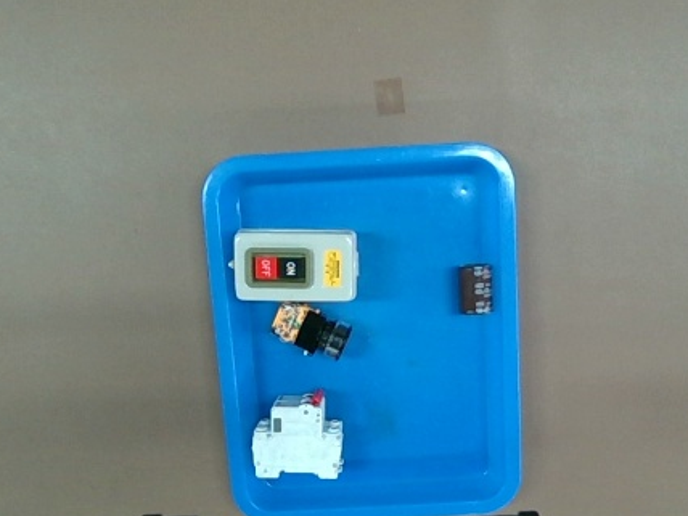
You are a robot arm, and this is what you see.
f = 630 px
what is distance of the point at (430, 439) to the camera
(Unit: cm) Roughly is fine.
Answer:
57 cm.
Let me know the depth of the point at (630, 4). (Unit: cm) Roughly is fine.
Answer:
53 cm.
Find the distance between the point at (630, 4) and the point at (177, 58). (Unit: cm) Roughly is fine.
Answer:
39 cm.
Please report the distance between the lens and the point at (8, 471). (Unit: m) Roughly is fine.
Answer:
0.60 m.
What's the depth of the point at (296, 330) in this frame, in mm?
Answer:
540 mm.
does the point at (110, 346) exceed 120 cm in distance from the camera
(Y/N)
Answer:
N.
